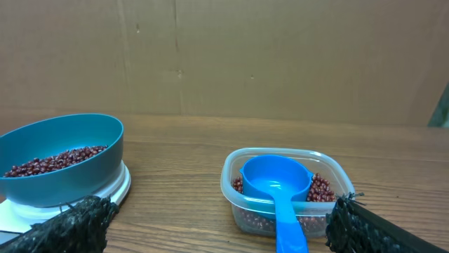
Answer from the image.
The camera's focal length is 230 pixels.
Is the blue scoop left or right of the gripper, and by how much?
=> Right 7.7cm.
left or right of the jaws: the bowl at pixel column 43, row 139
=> Left.
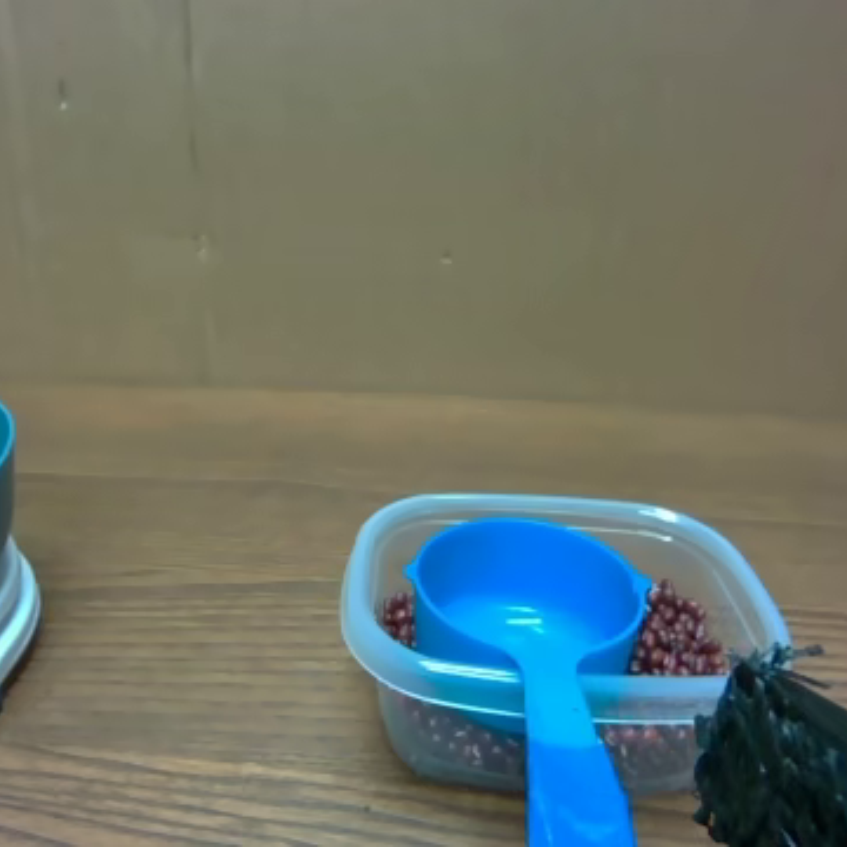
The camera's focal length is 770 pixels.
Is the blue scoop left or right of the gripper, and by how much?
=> Right 7.7cm.
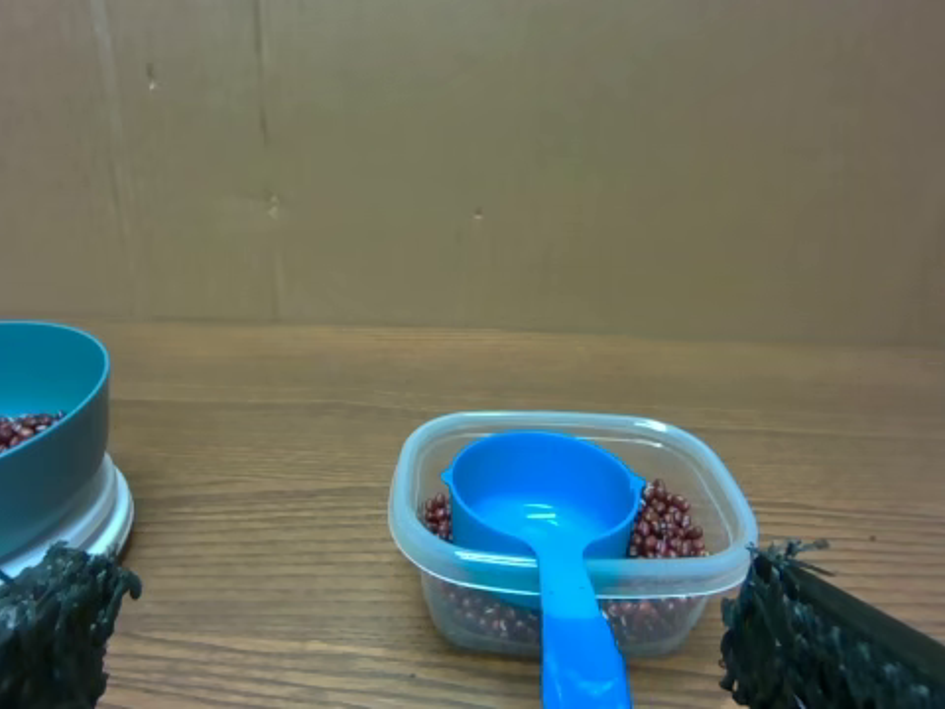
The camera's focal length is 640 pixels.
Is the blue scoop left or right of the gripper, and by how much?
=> Right 5.7cm.
